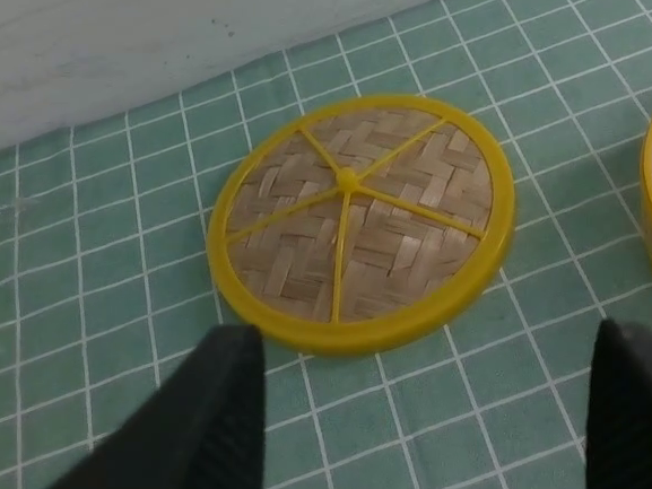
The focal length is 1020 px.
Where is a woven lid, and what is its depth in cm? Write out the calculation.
Pixel: (359, 233)
Edges: (224, 294), (502, 155)
Apparent span = √((502 − 224)² + (294 − 155)²) = 311 px
True span ≈ 22.5 cm
Depth = focal length × true span ÷ apparent span = 1020 × 22.5 ÷ 311 = 73.8 cm
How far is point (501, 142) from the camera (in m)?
0.784
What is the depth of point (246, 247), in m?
0.740
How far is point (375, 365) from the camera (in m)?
0.679
